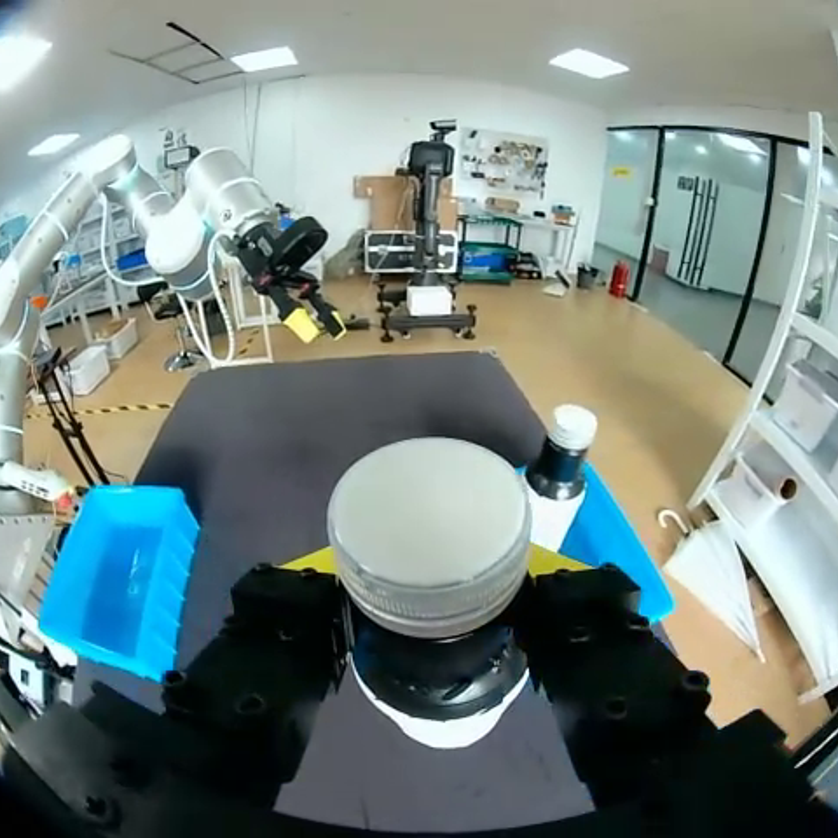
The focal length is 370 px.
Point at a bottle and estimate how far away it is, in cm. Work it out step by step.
Location: (556, 479)
Endpoints: (526, 471), (583, 481)
Span in pixels = √((583 − 526)² + (481 − 471)²) = 58 px
True span ≈ 5.2 cm
Distance = focal length × true span ÷ span in pixels = 370 × 5.2 ÷ 58 = 33.2 cm
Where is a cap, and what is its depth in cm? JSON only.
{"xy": [575, 423], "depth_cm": 28.7}
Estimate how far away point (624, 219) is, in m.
3.758
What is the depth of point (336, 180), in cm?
333.2
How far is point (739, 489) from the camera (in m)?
1.126
